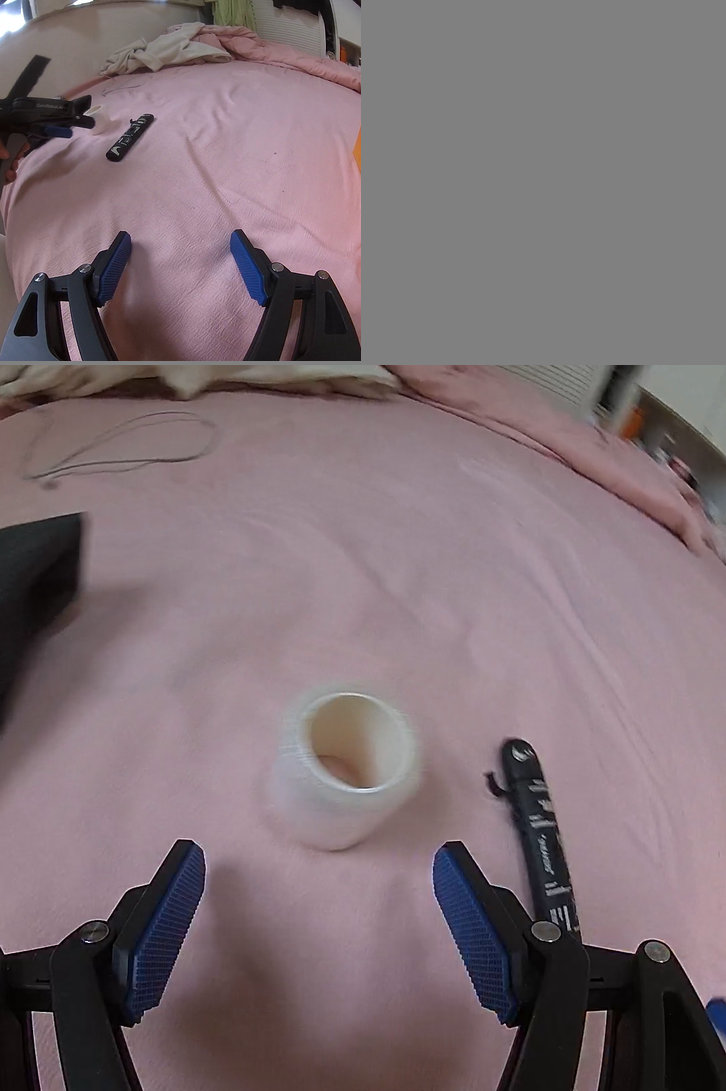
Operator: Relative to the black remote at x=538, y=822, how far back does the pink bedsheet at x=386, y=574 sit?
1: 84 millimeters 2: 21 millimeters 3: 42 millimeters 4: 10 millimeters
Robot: 1
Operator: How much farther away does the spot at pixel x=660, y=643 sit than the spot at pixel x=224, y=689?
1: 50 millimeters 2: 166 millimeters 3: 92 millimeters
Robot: 2
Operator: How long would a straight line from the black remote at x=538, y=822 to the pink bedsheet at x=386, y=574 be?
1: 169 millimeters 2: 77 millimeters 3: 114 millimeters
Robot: 1
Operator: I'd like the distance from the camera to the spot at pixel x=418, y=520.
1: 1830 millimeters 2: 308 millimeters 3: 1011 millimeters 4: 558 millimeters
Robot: 2
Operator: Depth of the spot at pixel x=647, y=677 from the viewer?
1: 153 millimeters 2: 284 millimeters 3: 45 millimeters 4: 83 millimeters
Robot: 2
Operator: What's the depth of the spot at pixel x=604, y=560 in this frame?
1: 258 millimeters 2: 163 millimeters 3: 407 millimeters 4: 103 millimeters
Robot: 3
